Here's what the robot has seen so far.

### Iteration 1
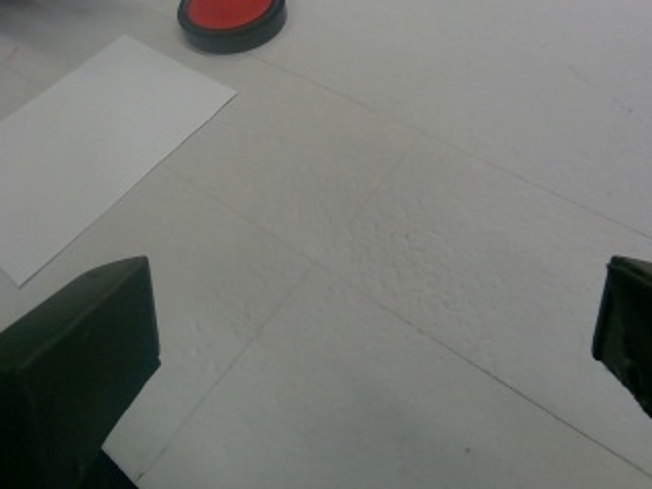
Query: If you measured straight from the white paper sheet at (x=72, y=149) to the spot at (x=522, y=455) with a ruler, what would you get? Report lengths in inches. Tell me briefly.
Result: Best guess: 10.2 in.

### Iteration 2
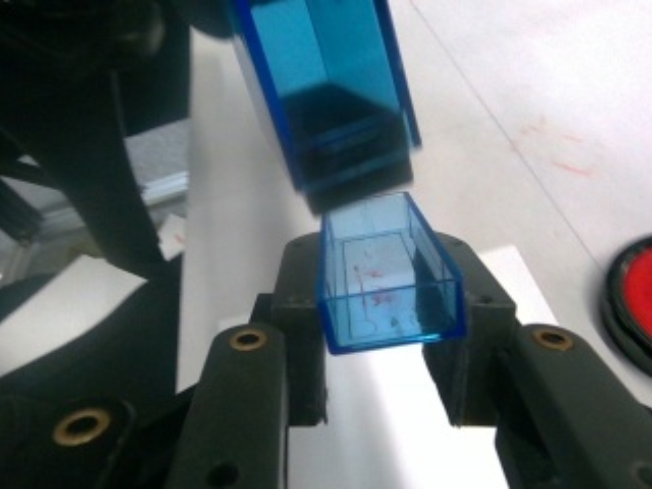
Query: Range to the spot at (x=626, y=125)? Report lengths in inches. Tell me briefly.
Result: That's 9.4 in.
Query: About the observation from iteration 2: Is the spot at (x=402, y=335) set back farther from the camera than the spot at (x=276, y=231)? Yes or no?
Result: no
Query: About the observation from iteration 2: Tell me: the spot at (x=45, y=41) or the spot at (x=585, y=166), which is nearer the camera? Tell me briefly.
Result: The spot at (x=585, y=166) is closer to the camera.

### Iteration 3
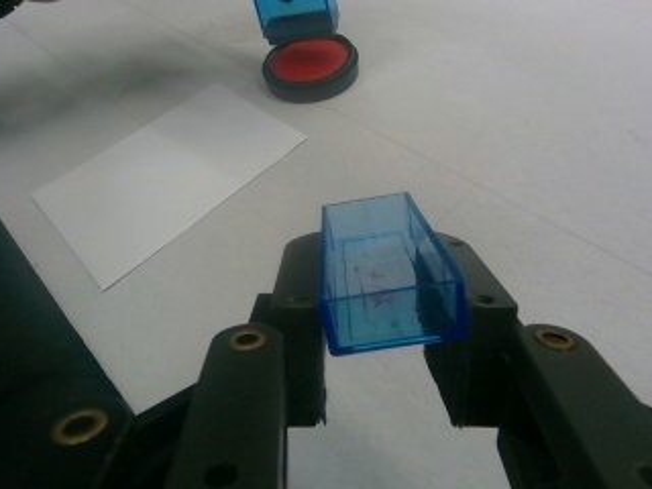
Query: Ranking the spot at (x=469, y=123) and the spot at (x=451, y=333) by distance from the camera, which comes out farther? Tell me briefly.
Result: The spot at (x=469, y=123) is farther.
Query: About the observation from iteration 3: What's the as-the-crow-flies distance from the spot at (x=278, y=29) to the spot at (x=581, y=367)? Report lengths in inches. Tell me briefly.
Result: The distance is about 11.2 in.

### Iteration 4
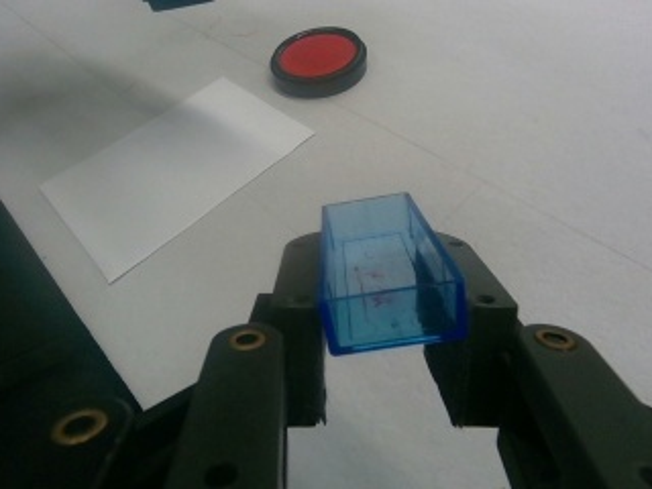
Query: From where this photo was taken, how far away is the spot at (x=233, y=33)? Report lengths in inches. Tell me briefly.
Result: Depth: 14.6 in.
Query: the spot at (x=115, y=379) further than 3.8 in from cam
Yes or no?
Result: yes
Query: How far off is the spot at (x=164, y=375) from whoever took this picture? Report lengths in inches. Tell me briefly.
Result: About 7.9 in from the camera.

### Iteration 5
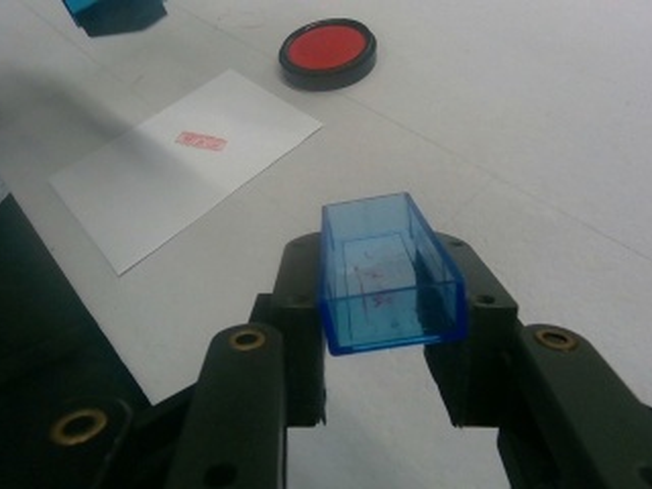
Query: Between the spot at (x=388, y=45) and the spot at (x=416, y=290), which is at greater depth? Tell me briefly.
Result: The spot at (x=388, y=45) lies farther out.
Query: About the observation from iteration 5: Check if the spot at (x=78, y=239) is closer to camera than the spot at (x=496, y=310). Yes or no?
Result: no
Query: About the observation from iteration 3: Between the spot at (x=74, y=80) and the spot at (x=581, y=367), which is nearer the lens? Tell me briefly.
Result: That's the spot at (x=581, y=367).
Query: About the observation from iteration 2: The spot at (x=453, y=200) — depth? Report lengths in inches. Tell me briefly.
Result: I'd estimate 9.2 in.
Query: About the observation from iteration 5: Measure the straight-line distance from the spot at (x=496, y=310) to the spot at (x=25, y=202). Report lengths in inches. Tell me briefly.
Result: Looks like 11.8 in.
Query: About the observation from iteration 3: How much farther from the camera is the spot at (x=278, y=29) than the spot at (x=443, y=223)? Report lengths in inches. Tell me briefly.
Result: 2.4 in more distance.
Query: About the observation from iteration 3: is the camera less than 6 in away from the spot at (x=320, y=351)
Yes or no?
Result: yes
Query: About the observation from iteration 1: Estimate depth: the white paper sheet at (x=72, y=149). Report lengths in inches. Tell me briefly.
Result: Its depth is about 9.6 in.
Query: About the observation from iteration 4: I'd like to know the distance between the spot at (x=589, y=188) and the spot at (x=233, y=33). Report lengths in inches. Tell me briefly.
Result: I'd say 11.7 in.
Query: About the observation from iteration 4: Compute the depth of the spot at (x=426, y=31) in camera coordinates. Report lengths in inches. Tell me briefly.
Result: I'd say 13.2 in.
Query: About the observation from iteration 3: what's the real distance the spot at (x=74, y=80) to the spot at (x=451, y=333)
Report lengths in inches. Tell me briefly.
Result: My estimate is 15.6 in.
